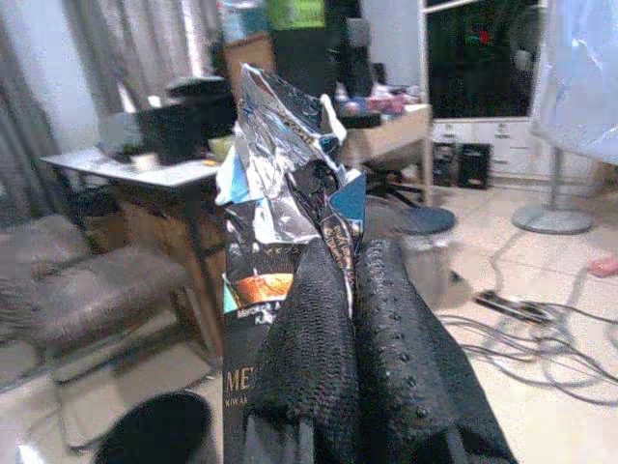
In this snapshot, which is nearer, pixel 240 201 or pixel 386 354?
pixel 386 354

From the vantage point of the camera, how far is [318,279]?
0.073 m

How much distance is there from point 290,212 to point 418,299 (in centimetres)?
5.8

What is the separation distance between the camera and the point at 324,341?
60mm

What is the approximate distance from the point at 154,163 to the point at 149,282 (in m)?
0.438

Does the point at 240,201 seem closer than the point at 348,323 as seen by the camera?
No

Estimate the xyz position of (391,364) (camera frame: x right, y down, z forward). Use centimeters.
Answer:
(1.2, 2.0, 6.0)

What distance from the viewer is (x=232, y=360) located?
0.105 metres

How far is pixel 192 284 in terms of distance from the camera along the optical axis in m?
1.353

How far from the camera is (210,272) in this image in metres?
1.271

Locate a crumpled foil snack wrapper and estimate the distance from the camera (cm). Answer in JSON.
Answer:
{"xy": [280, 183], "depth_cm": 13.0}

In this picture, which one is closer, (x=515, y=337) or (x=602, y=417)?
(x=602, y=417)

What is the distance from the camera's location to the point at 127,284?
123.8cm

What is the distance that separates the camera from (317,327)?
0.062 m

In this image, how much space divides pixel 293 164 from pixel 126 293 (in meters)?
1.230

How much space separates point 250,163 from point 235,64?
137.8cm

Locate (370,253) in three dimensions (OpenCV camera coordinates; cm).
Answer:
(1.3, 0.5, 9.6)

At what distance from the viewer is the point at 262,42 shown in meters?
1.226
